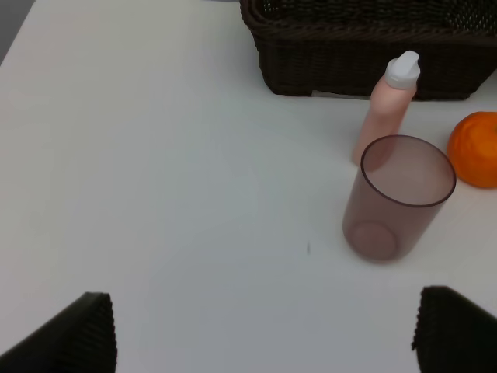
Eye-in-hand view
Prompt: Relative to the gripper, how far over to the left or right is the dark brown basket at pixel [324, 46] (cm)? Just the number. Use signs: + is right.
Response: 6.9

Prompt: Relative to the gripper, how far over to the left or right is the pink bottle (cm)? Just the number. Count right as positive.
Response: 11.7

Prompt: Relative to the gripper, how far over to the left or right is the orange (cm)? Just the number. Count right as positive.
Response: 19.9

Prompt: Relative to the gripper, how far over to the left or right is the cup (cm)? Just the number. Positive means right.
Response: 12.0

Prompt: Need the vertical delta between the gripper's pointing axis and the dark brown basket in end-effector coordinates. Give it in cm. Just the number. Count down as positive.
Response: -2.4

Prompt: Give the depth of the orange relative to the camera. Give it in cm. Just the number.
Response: 43.5

